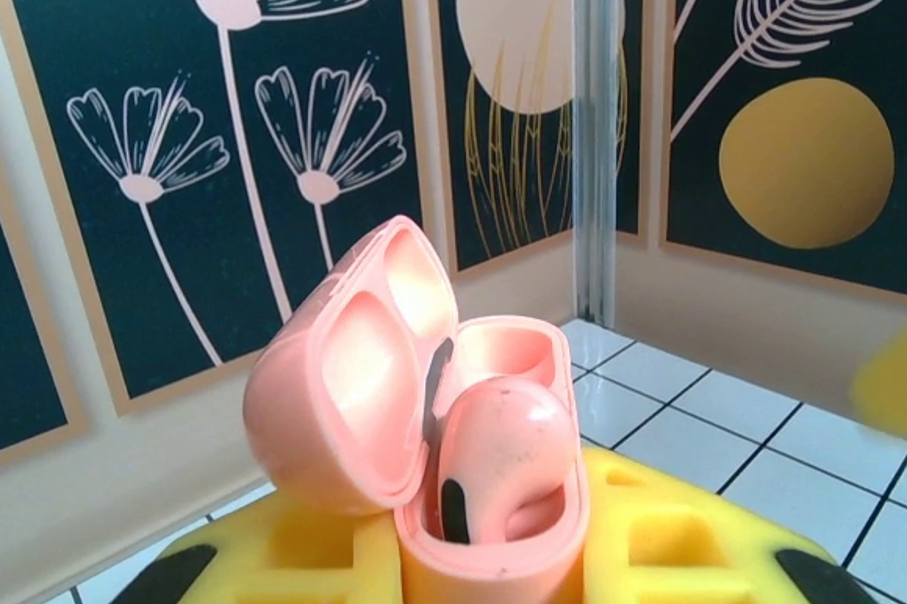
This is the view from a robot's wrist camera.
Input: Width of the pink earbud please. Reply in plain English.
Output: Just about 15 mm.
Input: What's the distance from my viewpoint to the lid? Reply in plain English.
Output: It's roughly 61 mm from the lens.
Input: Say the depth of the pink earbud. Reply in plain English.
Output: The pink earbud sits about 67 mm away.
